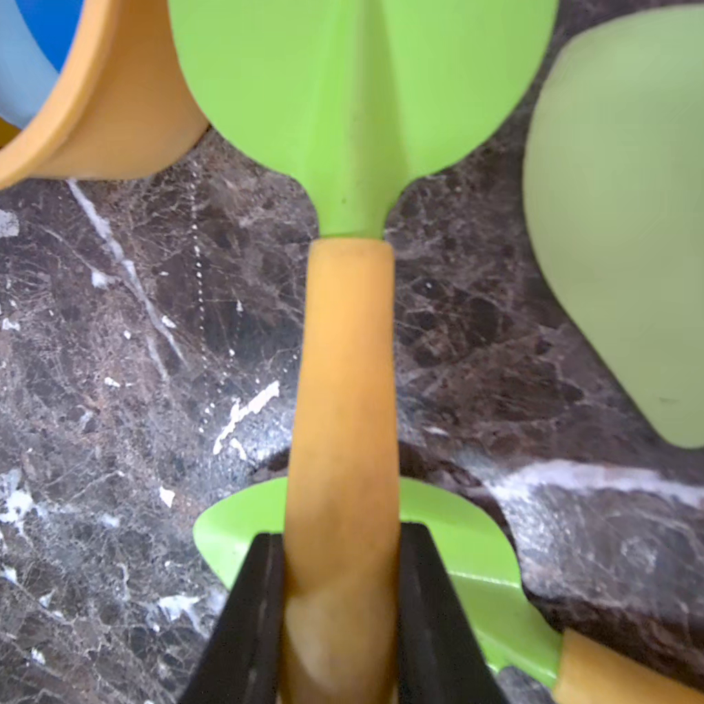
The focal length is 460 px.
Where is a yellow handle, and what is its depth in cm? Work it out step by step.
Location: (341, 516)
Opposite edges: (289, 472), (398, 474)
Size in pixels = √((398 − 289)² + (474 − 472)²) = 109 px
Actual size ≈ 1.8 cm
Depth = focal length × actual size ÷ size in pixels = 460 × 1.8 ÷ 109 = 7.6 cm
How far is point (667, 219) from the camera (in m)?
0.11
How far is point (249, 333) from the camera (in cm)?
16.3
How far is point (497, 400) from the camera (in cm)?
13.5
